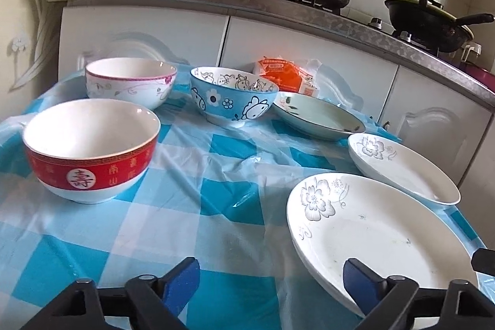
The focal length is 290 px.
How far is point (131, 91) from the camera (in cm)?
28.0
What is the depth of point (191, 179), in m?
0.253
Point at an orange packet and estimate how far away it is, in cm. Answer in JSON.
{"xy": [284, 73], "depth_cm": 51.1}
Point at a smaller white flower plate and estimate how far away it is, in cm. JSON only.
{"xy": [402, 167], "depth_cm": 42.8}
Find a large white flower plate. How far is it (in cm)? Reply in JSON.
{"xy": [379, 233], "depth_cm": 25.5}
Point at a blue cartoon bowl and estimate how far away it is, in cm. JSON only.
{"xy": [234, 96], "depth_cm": 31.9}
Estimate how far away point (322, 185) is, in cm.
26.4
